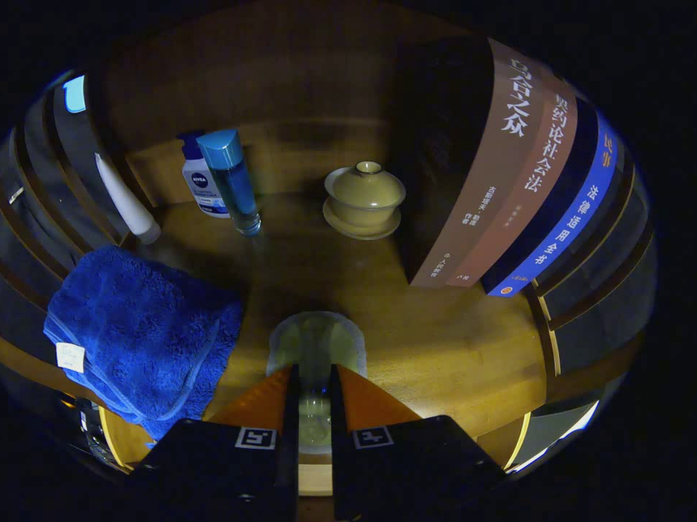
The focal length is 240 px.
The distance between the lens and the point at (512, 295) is 22.4 cm.
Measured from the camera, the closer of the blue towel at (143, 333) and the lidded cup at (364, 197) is the blue towel.
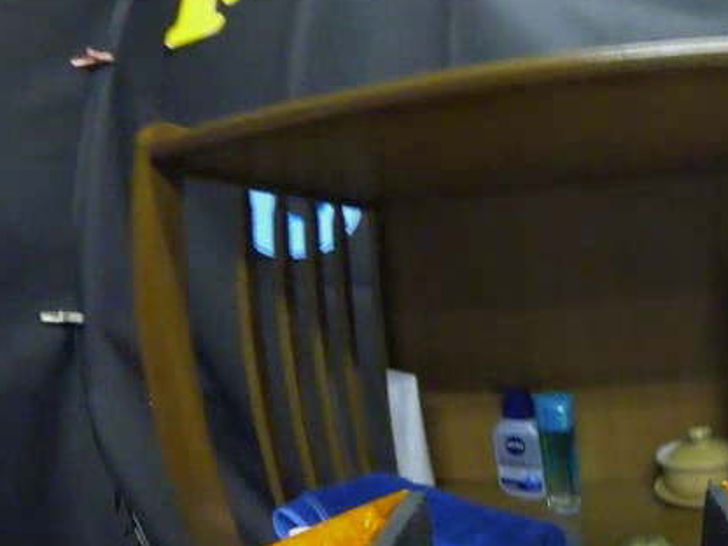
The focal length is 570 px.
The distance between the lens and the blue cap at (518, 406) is 53.5 cm.
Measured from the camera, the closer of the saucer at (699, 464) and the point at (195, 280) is the saucer at (699, 464).
